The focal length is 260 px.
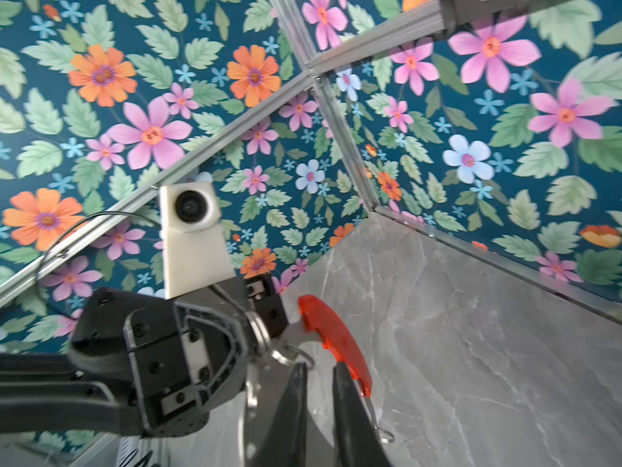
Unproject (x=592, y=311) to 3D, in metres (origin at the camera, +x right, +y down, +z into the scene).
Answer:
(0.399, 0.104, 0.363)

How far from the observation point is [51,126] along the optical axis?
1.608 ft

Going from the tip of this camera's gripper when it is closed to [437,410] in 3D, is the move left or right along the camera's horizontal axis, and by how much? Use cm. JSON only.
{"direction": "right", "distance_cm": 17.8}

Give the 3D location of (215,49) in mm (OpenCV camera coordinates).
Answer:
(-203, -370, 554)

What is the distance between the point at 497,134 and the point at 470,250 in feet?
0.796

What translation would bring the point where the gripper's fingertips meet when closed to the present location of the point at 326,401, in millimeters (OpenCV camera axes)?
(27, 225, 366)

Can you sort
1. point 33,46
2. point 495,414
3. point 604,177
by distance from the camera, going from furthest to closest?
point 33,46
point 495,414
point 604,177

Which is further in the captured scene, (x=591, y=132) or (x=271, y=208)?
(x=271, y=208)

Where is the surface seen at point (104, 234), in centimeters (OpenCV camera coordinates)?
(-44.8, 0.1, 58.0)

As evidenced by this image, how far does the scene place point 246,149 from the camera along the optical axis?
645mm

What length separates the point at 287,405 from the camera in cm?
7.3

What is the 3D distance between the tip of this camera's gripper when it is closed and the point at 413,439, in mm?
372

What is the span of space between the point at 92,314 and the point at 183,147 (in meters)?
0.455

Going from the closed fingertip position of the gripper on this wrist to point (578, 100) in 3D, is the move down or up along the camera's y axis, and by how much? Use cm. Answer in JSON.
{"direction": "up", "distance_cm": 18.1}

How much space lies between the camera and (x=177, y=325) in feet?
0.560

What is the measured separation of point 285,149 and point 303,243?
0.265 m

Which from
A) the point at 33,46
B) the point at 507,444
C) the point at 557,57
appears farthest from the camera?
the point at 33,46

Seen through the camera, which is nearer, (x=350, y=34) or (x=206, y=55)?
(x=350, y=34)

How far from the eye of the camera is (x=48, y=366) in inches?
9.24

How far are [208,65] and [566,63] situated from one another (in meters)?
0.594

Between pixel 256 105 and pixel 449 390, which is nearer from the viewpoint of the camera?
pixel 449 390

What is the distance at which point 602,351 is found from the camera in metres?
0.324

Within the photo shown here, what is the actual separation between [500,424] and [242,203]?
62.2cm

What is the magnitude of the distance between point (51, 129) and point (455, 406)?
0.801 m

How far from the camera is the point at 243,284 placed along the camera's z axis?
0.182 metres

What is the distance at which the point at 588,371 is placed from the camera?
12.56 inches

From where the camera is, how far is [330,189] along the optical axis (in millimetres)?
780
